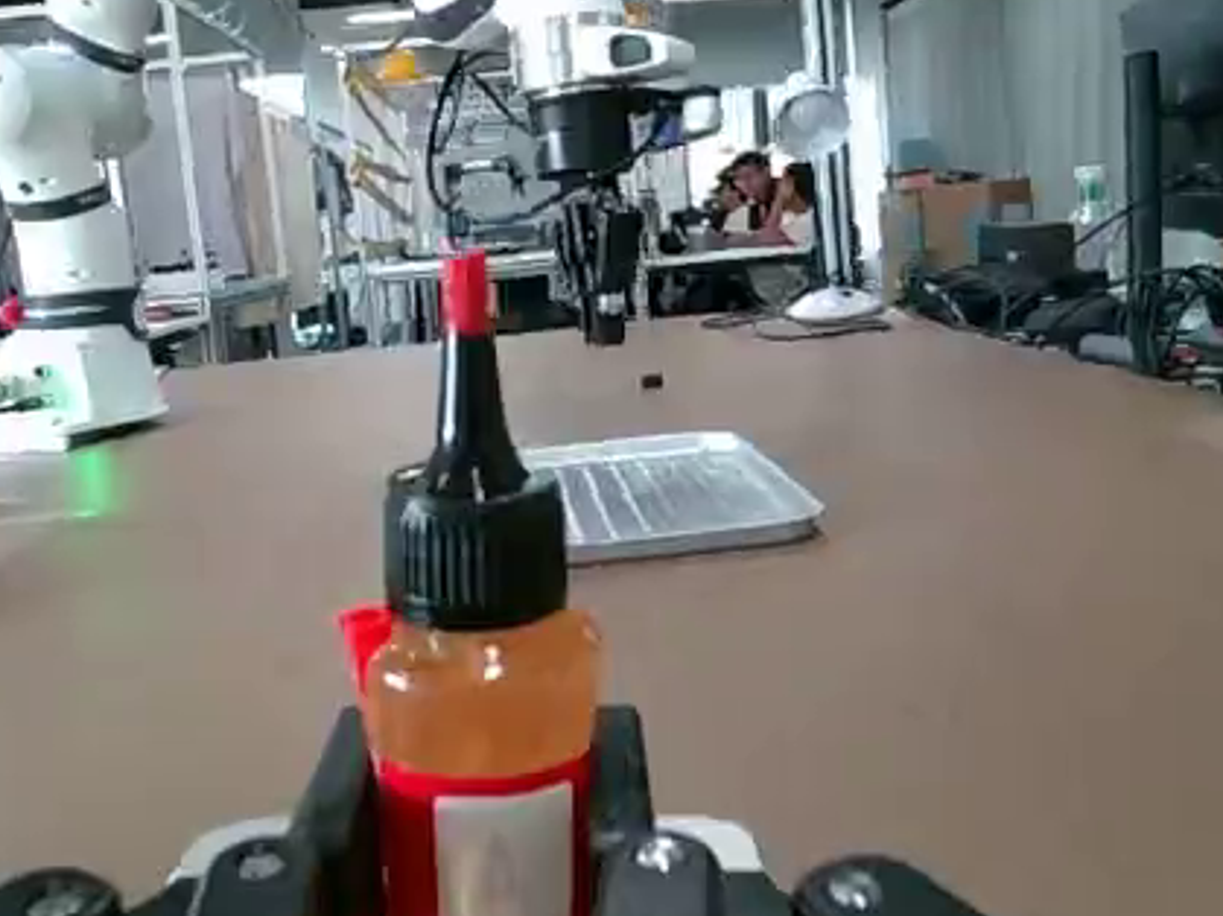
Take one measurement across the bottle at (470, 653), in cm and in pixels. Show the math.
True size ≈ 2.5 cm
Opposite edges: (375, 653), (596, 653)
Apparent size = 596 − 375 = 221 px
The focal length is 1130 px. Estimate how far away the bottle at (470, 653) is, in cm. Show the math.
Distance = focal length × true size / apparent size = 1130 × 2.5 / 221 = 12.8 cm
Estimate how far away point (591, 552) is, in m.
0.590
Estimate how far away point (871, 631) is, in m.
0.469
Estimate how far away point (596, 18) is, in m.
0.693
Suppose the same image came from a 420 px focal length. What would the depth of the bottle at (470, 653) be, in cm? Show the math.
Distance = focal length × true size / apparent size = 420 × 2.5 / 221 = 4.8 cm
